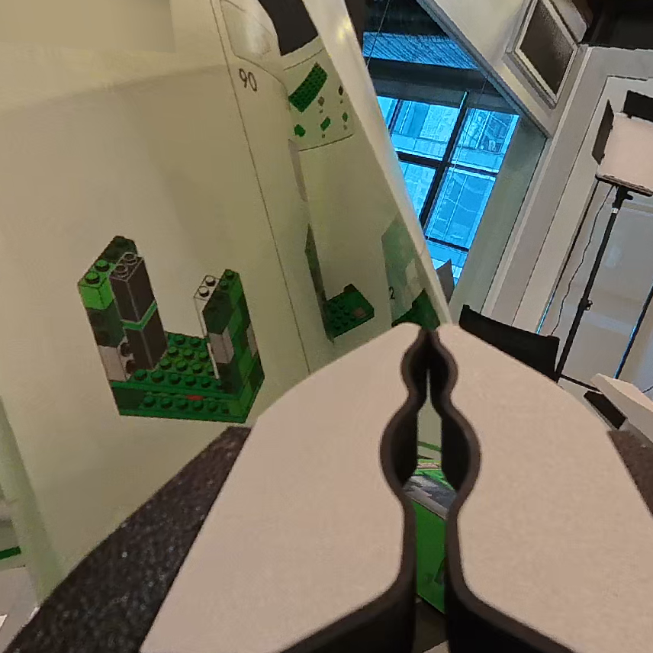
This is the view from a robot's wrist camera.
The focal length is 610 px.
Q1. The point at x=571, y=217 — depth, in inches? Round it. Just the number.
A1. 177

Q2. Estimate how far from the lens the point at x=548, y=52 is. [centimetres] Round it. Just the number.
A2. 404

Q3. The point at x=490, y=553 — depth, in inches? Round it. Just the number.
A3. 3

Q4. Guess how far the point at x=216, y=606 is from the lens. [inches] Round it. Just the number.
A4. 3

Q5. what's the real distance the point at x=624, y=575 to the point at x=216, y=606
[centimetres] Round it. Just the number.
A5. 5

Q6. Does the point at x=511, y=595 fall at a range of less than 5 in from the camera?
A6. yes

